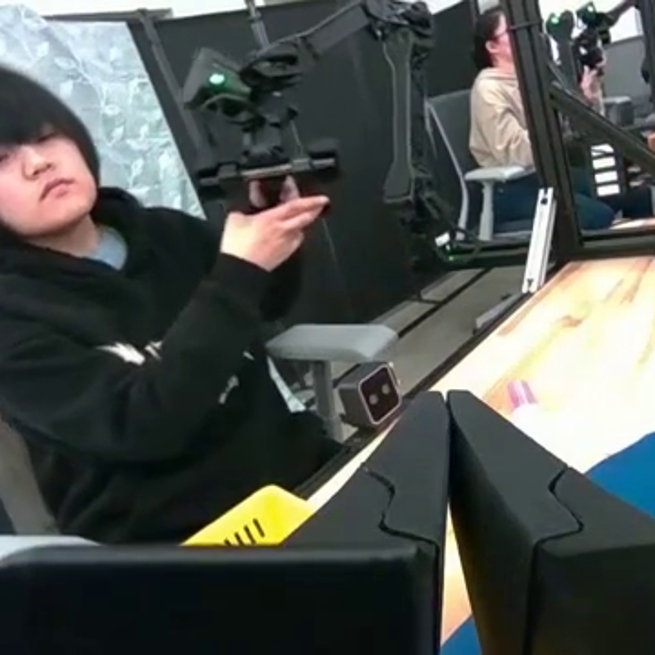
up-down alignment to the yellow basket at x=270, y=515, tool frame: Down by 7.4 inches.
hand lateral shift for the yellow basket at x=270, y=515: Left by 3.6 inches.
the yellow basket at x=270, y=515 approach depth from the gripper tips: 8.3 inches.
